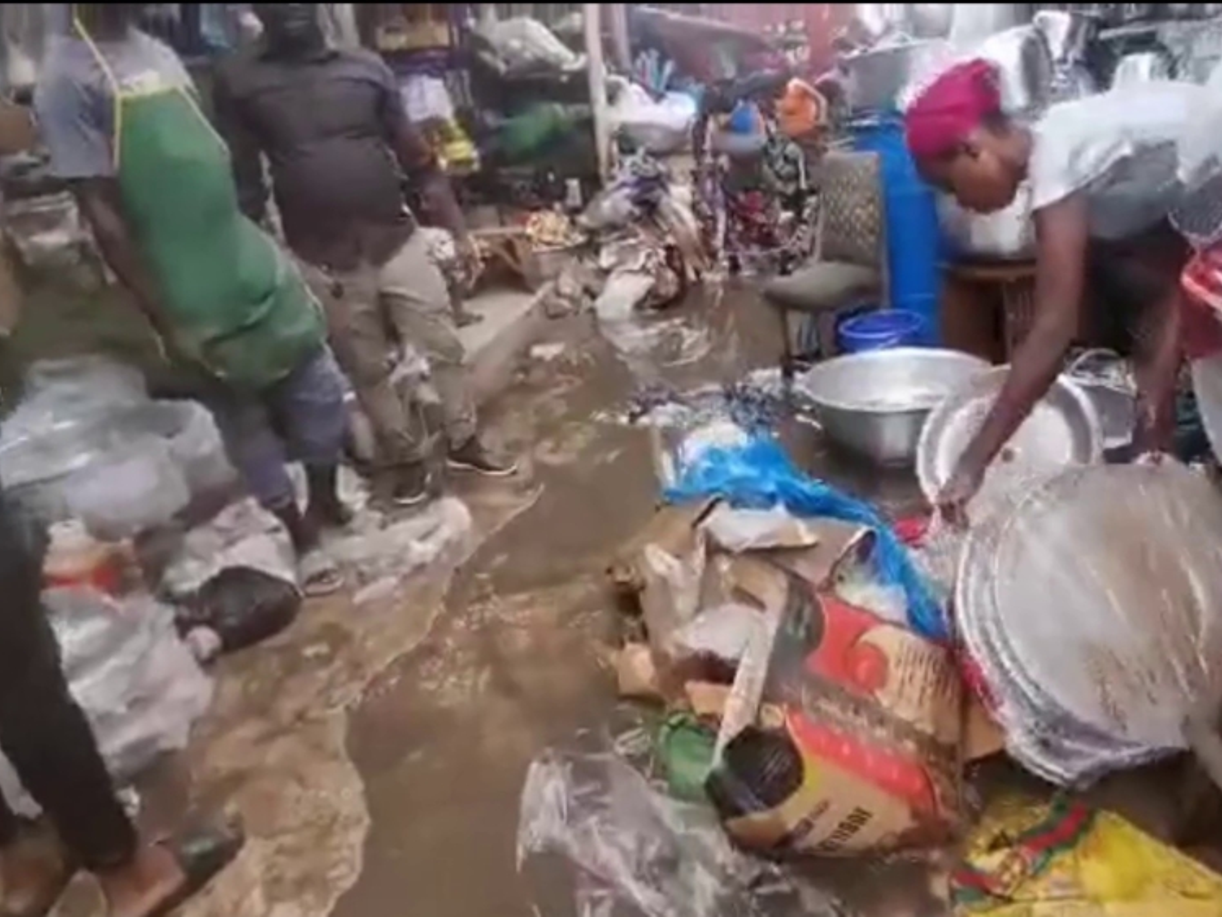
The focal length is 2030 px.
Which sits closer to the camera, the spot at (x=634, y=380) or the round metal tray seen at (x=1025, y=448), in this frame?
round metal tray seen at (x=1025, y=448)
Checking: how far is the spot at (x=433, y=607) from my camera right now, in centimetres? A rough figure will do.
504
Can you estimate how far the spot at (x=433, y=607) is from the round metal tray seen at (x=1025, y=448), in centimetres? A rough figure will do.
150
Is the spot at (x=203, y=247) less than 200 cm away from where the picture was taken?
no
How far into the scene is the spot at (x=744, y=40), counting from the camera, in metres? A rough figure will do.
4.62
